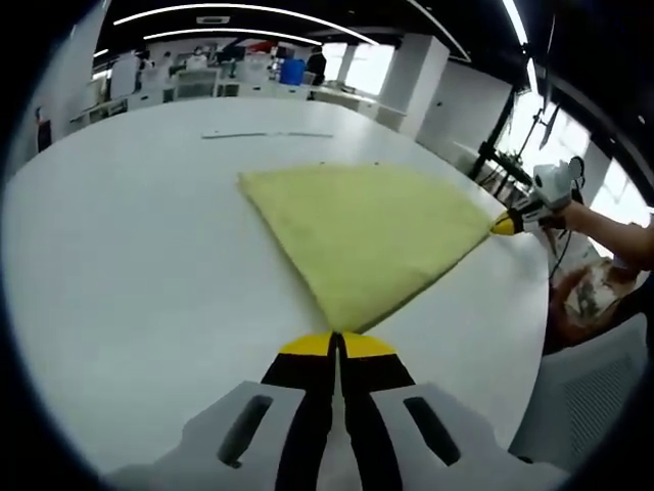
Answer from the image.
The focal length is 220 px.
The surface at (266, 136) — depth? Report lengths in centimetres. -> Depth: 36.6 cm.
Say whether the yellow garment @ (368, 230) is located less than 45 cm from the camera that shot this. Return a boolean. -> true
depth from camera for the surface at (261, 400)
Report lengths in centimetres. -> Depth: 5.4 cm.
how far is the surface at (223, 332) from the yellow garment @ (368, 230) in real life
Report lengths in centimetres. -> It comes to 16.0 cm.
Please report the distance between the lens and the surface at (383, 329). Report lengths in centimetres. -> Its depth is about 14.1 cm.
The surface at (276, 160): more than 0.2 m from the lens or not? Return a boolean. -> true
